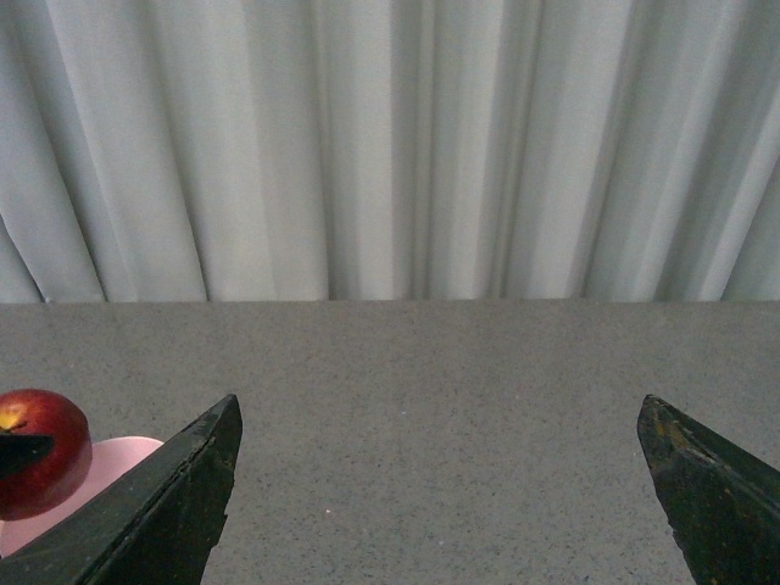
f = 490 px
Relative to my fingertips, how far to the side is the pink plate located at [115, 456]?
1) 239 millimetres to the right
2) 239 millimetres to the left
2) 239 millimetres to the left
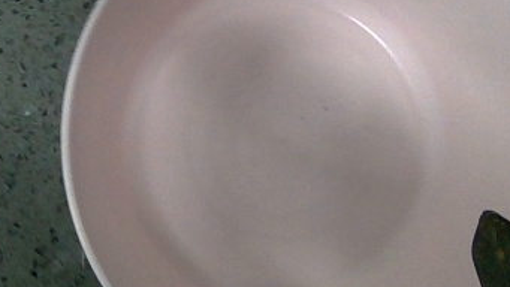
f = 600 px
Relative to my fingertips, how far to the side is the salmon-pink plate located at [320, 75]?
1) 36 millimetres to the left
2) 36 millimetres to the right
2) 36 millimetres to the right
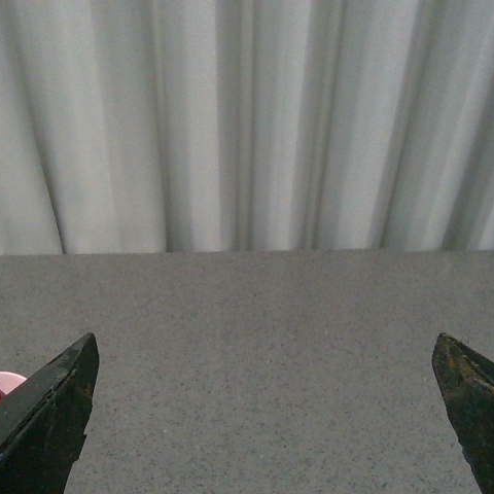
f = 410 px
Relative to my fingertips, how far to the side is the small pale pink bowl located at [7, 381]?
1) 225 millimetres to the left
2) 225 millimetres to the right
1) 225 millimetres to the left
